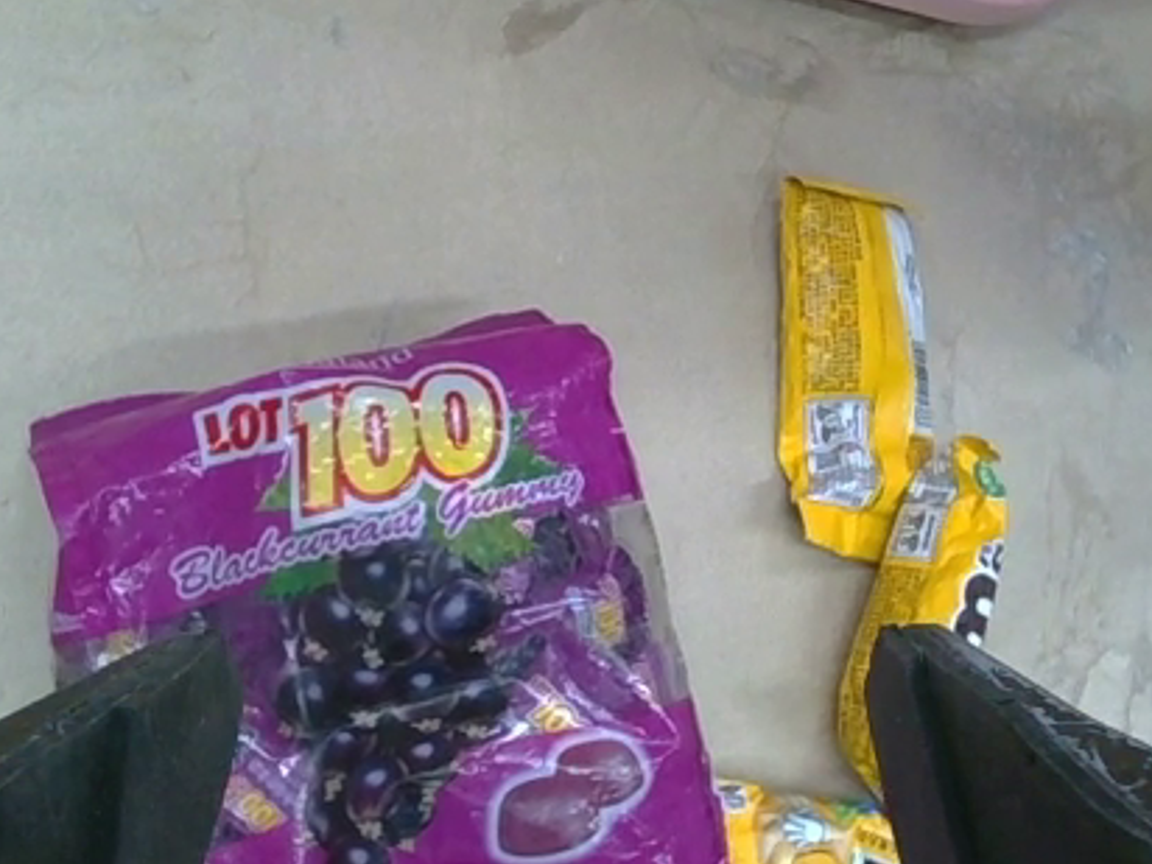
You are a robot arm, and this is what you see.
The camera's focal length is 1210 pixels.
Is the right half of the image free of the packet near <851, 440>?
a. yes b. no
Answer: b
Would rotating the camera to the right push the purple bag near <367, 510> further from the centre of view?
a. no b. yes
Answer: b
